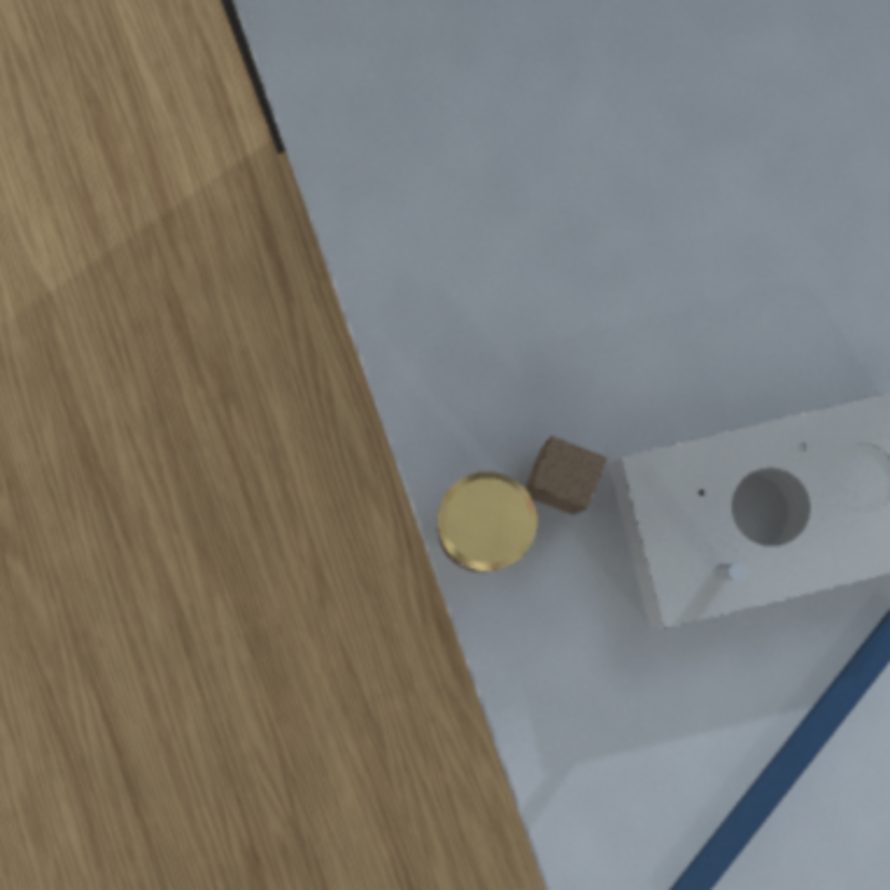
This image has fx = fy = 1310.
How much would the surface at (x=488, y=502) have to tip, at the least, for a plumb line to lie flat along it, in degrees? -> 90
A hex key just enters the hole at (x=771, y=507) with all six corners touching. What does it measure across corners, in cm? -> 4.7
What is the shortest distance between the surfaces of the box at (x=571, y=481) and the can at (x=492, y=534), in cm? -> 0.8
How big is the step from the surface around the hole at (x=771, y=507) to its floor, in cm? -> 5.0
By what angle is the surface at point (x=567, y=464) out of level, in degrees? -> 0
